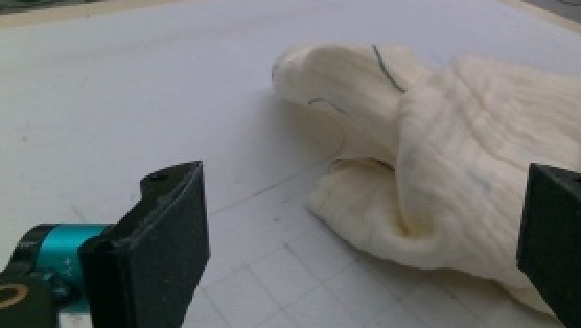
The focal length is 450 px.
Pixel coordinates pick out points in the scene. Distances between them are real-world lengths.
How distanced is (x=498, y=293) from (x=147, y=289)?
0.512ft

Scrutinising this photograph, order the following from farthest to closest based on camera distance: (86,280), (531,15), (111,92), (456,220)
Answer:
(531,15) > (111,92) > (456,220) > (86,280)

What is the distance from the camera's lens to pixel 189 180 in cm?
9.1

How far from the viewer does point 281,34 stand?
358 millimetres

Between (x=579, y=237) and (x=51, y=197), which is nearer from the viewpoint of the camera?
(x=579, y=237)

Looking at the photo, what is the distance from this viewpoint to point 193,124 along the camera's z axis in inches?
9.93

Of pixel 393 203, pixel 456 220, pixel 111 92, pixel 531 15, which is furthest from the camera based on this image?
pixel 531 15

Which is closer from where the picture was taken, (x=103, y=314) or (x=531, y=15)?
(x=103, y=314)

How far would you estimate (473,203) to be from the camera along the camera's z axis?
0.515ft

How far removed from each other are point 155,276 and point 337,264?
0.395 ft

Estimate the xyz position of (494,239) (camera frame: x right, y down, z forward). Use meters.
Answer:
(0.072, 0.026, 0.154)

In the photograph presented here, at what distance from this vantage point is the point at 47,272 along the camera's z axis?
75 millimetres

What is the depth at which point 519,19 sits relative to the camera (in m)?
0.448

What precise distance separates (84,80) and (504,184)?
0.787 ft

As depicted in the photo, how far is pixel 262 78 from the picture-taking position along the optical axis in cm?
29.9

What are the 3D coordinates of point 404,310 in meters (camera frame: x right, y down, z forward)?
(0.044, 0.056, 0.170)

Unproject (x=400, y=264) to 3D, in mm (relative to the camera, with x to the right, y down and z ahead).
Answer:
(46, 42, 188)

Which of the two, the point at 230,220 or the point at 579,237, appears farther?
the point at 230,220

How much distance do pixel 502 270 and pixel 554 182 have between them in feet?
0.279

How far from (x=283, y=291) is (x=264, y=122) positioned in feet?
0.376

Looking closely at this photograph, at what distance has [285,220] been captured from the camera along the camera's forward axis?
20.2 centimetres

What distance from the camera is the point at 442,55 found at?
358mm

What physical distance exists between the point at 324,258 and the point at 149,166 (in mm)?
97
